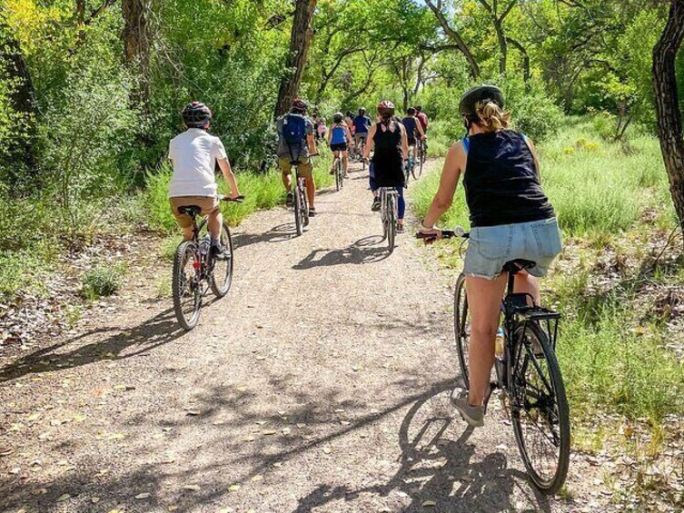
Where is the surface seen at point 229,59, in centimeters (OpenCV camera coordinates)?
(-293, -513, 1571)

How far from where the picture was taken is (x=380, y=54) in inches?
1560

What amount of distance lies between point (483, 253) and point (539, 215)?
37cm

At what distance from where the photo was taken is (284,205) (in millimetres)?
13992

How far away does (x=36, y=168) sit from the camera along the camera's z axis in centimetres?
949

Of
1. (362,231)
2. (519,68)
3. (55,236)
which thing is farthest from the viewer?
(519,68)

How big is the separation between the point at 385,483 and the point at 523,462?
0.86 metres

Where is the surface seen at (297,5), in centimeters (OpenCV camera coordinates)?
(-114, -644, 1548)

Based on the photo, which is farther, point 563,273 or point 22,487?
point 563,273

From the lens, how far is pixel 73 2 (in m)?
15.6

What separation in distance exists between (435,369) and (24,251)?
5324 millimetres

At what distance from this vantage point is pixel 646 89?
1677cm

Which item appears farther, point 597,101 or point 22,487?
point 597,101

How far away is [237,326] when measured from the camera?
6.45 m

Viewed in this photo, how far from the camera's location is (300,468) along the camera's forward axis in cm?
378

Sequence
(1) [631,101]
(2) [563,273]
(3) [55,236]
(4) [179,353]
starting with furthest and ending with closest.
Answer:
1. (1) [631,101]
2. (3) [55,236]
3. (2) [563,273]
4. (4) [179,353]

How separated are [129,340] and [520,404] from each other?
4142mm

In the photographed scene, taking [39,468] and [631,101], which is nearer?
[39,468]

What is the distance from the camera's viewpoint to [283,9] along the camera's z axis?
21.1 m

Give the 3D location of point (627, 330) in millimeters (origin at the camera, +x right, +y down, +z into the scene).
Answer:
(2424, 625, 5108)

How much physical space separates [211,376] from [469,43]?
36.0 metres

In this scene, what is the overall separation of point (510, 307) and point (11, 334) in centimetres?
514

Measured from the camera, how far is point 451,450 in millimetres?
3947
